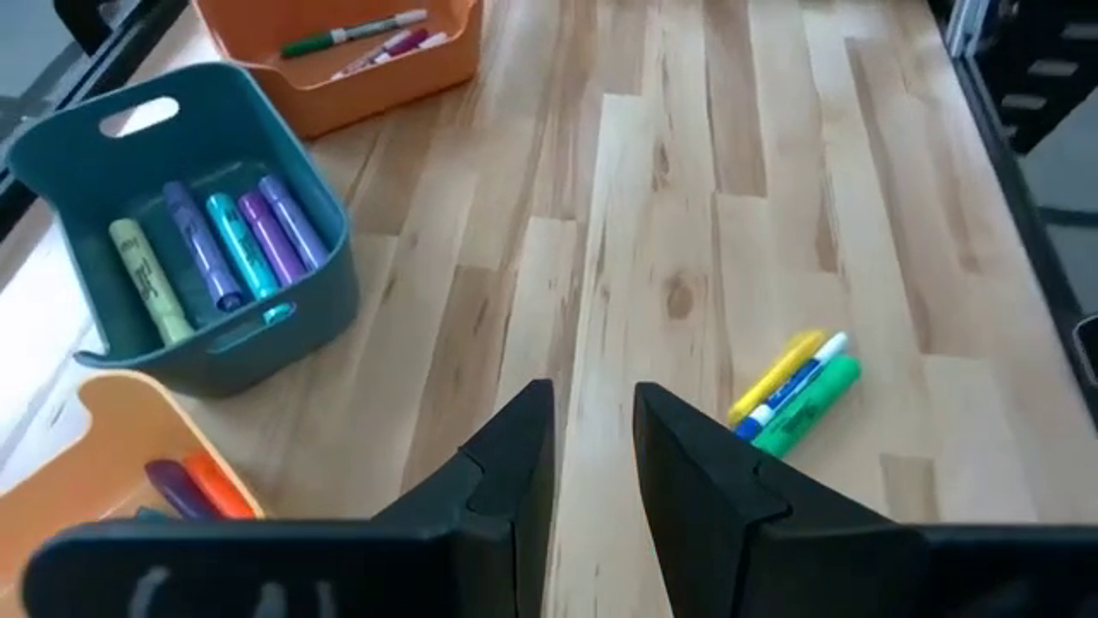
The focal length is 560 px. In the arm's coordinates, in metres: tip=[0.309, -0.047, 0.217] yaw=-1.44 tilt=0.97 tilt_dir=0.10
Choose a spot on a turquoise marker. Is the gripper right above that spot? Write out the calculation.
Turquoise marker: pixel (237, 239)
Where the gripper would land: (555, 594)
Error right in the image: about -0.212 m
Error up in the image: about 0.205 m
Image right, in the arm's axes = (cos(yaw), sin(yaw)) = (cos(-1.44), sin(-1.44)) = (0.130, -0.991)
Image up, in the arm's axes = (-sin(yaw), cos(yaw)) = (0.991, 0.130)
Move = error right * image right + error up * image up = -0.212 * (0.130, -0.991) + 0.205 * (0.991, 0.130) = (0.176, 0.237) m
New position = tip + move = (0.309, -0.047) + (0.176, 0.237) = (0.485, 0.190) m
Length of the move = sqrt(0.176^2 + 0.237^2) = 0.295 m
Lined up (within 0.02 m)? 0.295 >= 0.02, so no
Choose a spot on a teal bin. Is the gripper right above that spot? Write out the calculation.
Teal bin: pixel (227, 143)
Where the gripper would land: (555, 594)
Error right in the image: about -0.241 m
Error up in the image: about 0.287 m
Image right, in the arm's axes = (cos(yaw), sin(yaw)) = (cos(-1.44), sin(-1.44)) = (0.130, -0.991)
Image up, in the arm's axes = (-sin(yaw), cos(yaw)) = (0.991, 0.130)
Move = error right * image right + error up * image up = -0.241 * (0.130, -0.991) + 0.287 * (0.991, 0.130) = (0.253, 0.276) m
New position = tip + move = (0.309, -0.047) + (0.253, 0.276) = (0.562, 0.229) m
Length of the move = sqrt(0.253^2 + 0.276^2) = 0.374 m
Lined up (within 0.02 m)? 0.374 >= 0.02, so no
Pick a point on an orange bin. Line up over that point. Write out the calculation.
Orange bin: pixel (321, 103)
Where the gripper would land: (555, 594)
Error right in the image: about -0.176 m
Error up in the image: about 0.319 m
Image right, in the arm's axes = (cos(yaw), sin(yaw)) = (cos(-1.44), sin(-1.44)) = (0.130, -0.991)
Image up, in the arm's axes = (-sin(yaw), cos(yaw)) = (0.991, 0.130)
Move = error right * image right + error up * image up = -0.176 * (0.130, -0.991) + 0.319 * (0.991, 0.130) = (0.293, 0.216) m
New position = tip + move = (0.309, -0.047) + (0.293, 0.216) = (0.602, 0.169) m
Length of the move = sqrt(0.293^2 + 0.216^2) = 0.364 m
Lined up before the move (within 0.02 m)? 0.364 >= 0.02, so no
